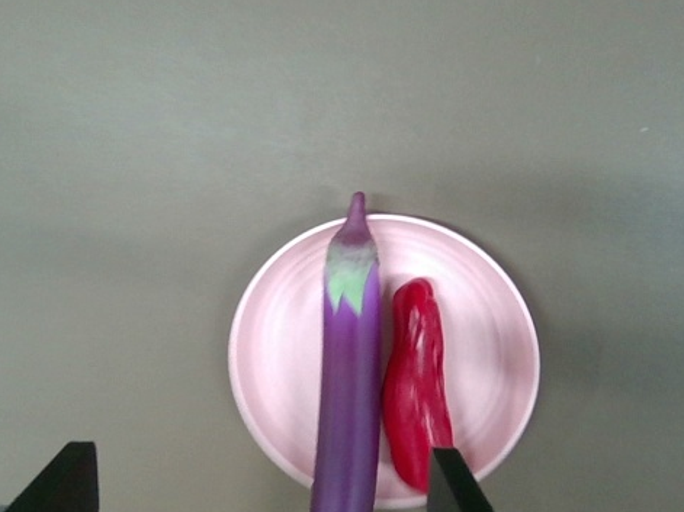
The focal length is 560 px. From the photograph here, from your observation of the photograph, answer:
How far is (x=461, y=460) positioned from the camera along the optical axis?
142 millimetres

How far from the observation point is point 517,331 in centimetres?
35.9

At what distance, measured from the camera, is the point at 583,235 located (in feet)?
1.195

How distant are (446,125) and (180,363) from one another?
249mm

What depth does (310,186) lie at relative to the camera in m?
0.377

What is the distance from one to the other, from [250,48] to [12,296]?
25.9 centimetres

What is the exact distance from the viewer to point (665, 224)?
14.11 inches

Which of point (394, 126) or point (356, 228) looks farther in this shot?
point (394, 126)

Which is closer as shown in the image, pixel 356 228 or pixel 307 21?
pixel 356 228

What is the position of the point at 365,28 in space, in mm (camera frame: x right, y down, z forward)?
(14, -143, 357)

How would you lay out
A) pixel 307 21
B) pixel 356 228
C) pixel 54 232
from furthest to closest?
pixel 54 232, pixel 307 21, pixel 356 228

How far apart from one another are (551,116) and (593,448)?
0.220 metres

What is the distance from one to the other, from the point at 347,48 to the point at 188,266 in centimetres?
18.2

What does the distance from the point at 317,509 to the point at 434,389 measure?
105 millimetres

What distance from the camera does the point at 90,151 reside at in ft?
1.273

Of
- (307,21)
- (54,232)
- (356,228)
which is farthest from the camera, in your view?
(54,232)

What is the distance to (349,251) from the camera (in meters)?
0.334

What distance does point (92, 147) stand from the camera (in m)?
0.387

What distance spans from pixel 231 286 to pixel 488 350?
0.179 m

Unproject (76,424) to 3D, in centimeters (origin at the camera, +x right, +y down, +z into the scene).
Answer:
(-20.9, 13.3, 42.4)

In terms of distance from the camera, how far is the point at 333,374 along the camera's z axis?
0.338 m

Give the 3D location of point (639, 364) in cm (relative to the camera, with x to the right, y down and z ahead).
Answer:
(19.0, 7.0, 37.3)

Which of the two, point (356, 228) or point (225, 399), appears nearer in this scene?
point (356, 228)
